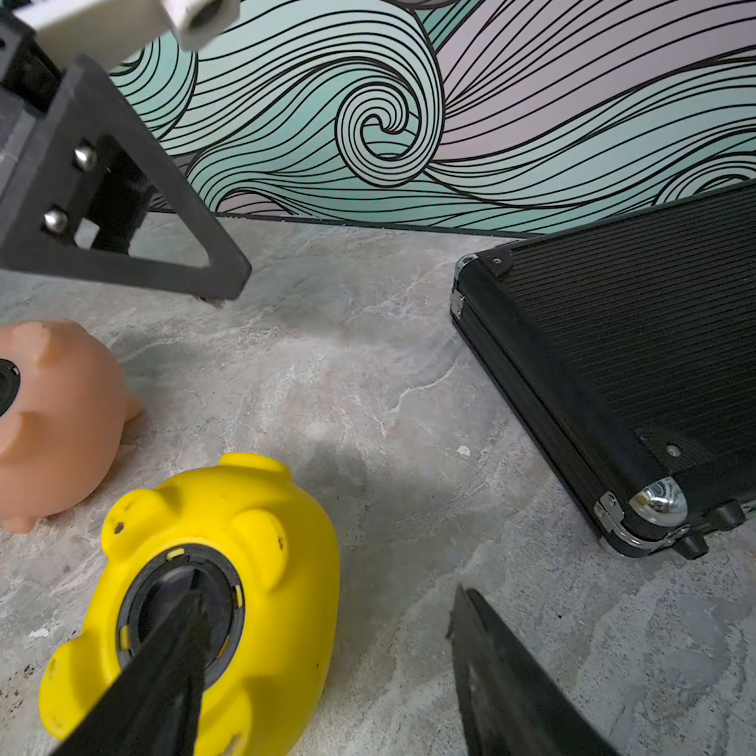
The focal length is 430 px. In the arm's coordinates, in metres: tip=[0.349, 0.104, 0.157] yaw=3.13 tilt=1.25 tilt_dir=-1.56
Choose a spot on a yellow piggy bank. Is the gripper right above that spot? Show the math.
Yellow piggy bank: at (229, 533)
Going straight down, the gripper lands at: (346, 728)
Gap right in the image ≈ -0.039 m
Gap up in the image ≈ 0.043 m
Image right, in the arm's axes = (cos(yaw), sin(yaw)) = (cos(3.13), sin(3.13)) = (-1.000, 0.012)
Image up, in the arm's axes = (-sin(yaw), cos(yaw)) = (-0.012, -1.000)
Move = gap right · image right + gap up · image up = -0.039 · (-1.000, 0.012) + 0.043 · (-0.012, -1.000) = (0.038, -0.043) m
New position = tip + move = (0.349, 0.104) + (0.038, -0.043) = (0.387, 0.061) m
Length of the move = √(0.038² + (-0.043)²) = 0.057 m
Lined up (within 0.02 m)? 0.057 ≥ 0.02, so no
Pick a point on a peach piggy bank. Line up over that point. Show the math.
Peach piggy bank: at (11, 437)
Going straight down, the gripper lands at: (346, 728)
Gap right in the image ≈ -0.160 m
Gap up in the image ≈ 0.095 m
Image right, in the arm's axes = (cos(yaw), sin(yaw)) = (cos(3.13), sin(3.13)) = (-1.000, 0.012)
Image up, in the arm's axes = (-sin(yaw), cos(yaw)) = (-0.012, -1.000)
Move = gap right · image right + gap up · image up = -0.160 · (-1.000, 0.012) + 0.095 · (-0.012, -1.000) = (0.159, -0.097) m
New position = tip + move = (0.349, 0.104) + (0.159, -0.097) = (0.508, 0.007) m
Length of the move = √(0.159² + (-0.097)²) = 0.186 m
Already lined up (within 0.02 m)? 0.186 ≥ 0.02, so no
